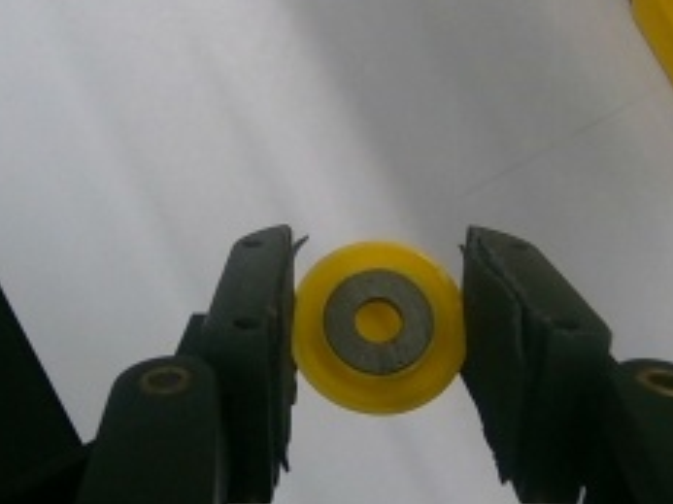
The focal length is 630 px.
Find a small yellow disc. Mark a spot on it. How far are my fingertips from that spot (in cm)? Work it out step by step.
Where the fingertips would meet: at (377, 313), depth ≈ 11.2 cm
Small yellow disc: at (377, 339), depth ≈ 9.7 cm
Ahead = object depth - fingertip depth = 9.7 - 11.2 = -1.5 cm
Right of the fingertips ≈ -0.1 cm
Down from the fingertips ≈ 0.3 cm
Straight-line distance = sqrt(ahead^2 + right^2 + down^2) = sqrt((-1.5)^2 + (-0.1)^2 + 0.3^2) = 1.5 cm
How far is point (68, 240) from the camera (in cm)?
29.8
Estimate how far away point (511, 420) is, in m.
0.08
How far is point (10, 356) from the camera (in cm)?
36.0
